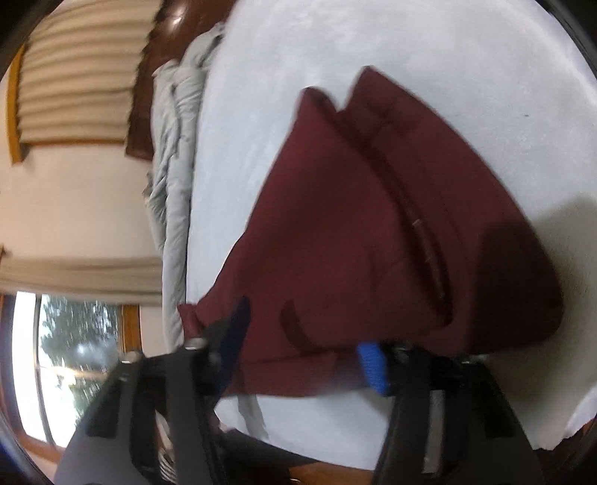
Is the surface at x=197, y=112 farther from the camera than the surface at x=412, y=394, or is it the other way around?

the surface at x=197, y=112

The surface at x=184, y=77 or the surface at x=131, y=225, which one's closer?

the surface at x=184, y=77

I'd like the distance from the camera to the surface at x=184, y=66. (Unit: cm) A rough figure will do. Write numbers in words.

eighty-eight centimetres

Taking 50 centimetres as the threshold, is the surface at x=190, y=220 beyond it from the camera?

yes

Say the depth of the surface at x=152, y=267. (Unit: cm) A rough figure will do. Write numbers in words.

one hundred fifty-six centimetres

